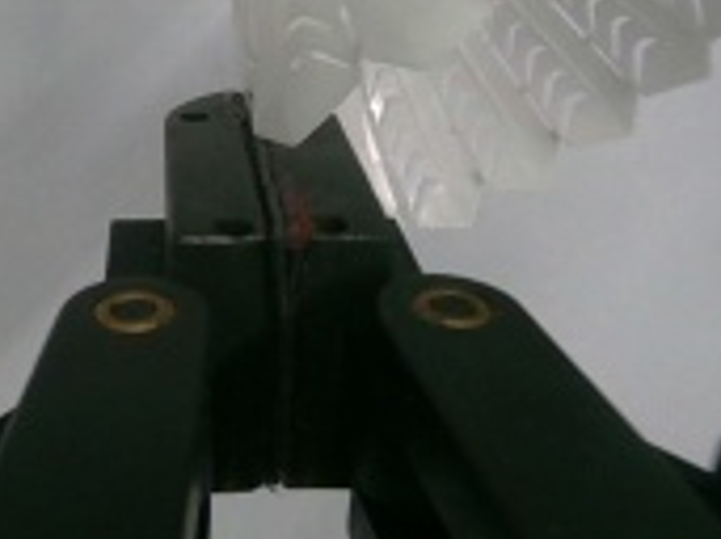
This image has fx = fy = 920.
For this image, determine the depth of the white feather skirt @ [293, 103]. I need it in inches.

4 inches.

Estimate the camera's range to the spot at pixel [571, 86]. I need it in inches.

5 inches.

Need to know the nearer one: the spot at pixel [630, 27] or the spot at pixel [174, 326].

The spot at pixel [174, 326].

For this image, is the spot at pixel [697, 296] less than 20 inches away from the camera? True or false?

True.

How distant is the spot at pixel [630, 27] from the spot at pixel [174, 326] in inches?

3 inches.

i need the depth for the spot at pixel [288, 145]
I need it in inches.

4 inches.

